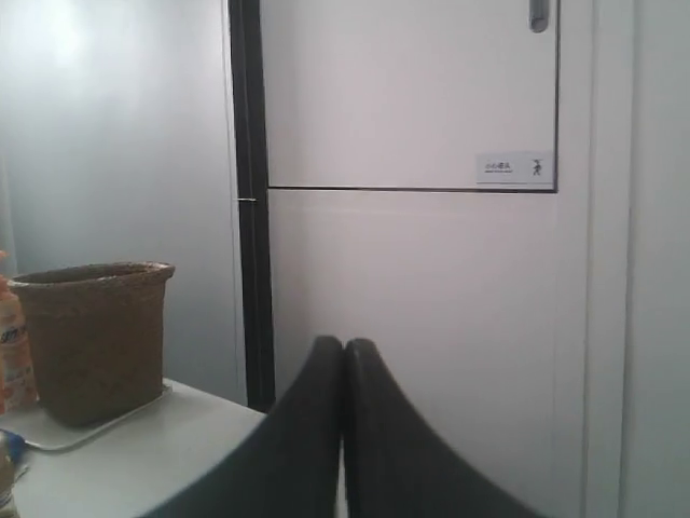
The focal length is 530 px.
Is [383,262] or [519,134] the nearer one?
[519,134]

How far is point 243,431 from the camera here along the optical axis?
0.884 metres

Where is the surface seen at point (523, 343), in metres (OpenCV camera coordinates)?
(0.377, 0.226, 1.119)

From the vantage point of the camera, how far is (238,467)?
0.222 ft

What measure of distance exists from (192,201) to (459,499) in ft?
4.907

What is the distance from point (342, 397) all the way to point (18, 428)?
3.266 ft

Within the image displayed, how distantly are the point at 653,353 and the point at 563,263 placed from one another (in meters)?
0.220

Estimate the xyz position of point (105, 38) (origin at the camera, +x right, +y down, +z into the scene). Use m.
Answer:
(-0.726, -0.601, 1.634)

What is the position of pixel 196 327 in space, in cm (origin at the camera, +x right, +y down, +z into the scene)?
(-42.7, 26.7, 155.1)

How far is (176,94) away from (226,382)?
814 mm

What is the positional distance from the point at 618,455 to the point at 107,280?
3.252ft

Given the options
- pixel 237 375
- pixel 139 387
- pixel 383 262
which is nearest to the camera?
pixel 139 387

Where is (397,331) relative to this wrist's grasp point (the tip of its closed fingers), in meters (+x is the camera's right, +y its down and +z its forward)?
(0.132, 0.203, 1.181)

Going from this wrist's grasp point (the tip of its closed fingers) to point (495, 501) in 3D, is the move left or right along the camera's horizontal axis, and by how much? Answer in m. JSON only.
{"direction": "right", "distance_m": 0.018}

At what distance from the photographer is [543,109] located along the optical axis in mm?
1052

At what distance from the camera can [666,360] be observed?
961 millimetres

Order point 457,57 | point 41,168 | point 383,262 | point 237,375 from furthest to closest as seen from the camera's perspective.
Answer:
point 41,168 > point 237,375 > point 383,262 > point 457,57

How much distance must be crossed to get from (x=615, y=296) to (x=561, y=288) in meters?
0.097

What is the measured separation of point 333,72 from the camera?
4.313 feet

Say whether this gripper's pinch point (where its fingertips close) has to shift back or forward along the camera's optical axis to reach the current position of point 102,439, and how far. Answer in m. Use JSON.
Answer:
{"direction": "forward", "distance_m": 0.734}

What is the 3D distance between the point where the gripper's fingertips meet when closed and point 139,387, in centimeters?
92.6

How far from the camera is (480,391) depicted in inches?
46.75

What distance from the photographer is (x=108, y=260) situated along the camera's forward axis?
1.792 meters

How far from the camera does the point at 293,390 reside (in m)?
0.091

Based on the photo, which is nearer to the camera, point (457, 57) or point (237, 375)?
point (457, 57)

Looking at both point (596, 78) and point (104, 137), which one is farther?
point (104, 137)

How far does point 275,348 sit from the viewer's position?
5.131 ft
